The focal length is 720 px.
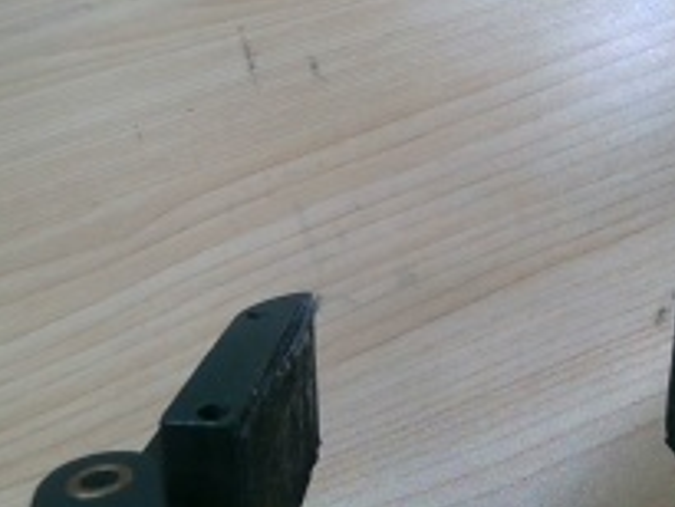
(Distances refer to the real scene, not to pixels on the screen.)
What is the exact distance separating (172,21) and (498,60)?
0.132m

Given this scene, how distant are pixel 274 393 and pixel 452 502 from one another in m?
0.083

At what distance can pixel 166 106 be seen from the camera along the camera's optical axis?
26.0cm

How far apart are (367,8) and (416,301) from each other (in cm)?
13.7

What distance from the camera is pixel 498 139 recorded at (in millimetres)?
216

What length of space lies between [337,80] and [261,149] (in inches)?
1.51

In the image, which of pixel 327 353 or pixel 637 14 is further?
pixel 637 14

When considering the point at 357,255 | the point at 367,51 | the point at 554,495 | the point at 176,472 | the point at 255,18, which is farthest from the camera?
the point at 255,18

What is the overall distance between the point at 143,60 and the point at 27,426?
148mm

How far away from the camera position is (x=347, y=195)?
214 mm

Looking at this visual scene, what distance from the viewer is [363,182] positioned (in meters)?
0.217

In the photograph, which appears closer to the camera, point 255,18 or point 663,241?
point 663,241

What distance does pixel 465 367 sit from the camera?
169mm

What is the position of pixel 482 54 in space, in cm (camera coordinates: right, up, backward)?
(5.0, 6.7, -24.3)

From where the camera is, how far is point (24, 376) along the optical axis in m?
0.198

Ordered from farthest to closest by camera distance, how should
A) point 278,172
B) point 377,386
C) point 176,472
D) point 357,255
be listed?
point 278,172
point 357,255
point 377,386
point 176,472

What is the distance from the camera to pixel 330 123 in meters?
0.236

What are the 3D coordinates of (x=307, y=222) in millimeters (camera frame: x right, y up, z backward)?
(-8, 9, -211)

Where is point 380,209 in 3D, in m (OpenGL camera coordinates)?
(0.013, 0.013, -0.208)

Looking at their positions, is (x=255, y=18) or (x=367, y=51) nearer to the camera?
(x=367, y=51)

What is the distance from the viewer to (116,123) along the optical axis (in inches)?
10.24

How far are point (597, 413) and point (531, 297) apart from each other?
0.035m

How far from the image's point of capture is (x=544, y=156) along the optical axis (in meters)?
0.207
